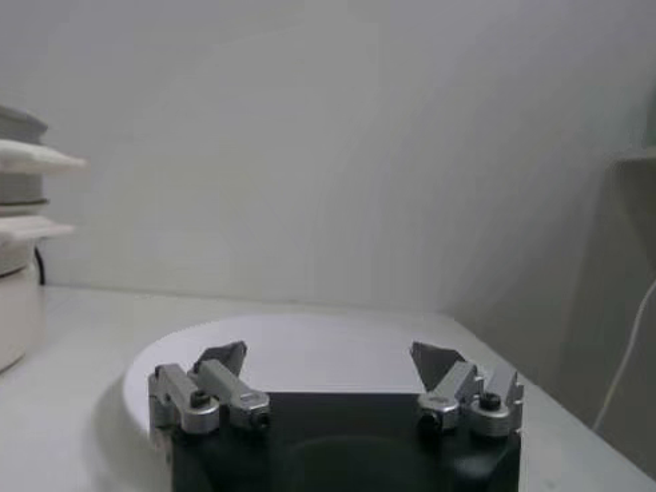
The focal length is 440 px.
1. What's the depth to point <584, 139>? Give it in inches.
27.2 inches, roughly.
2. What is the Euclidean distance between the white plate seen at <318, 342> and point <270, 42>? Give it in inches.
The distance is about 17.1 inches.
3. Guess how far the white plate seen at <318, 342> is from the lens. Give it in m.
The depth is 0.507 metres.
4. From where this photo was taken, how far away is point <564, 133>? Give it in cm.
Roughly 68.7 centimetres.
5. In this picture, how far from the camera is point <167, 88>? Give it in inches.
Depth: 25.0 inches.
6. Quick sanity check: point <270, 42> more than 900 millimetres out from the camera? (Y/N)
N
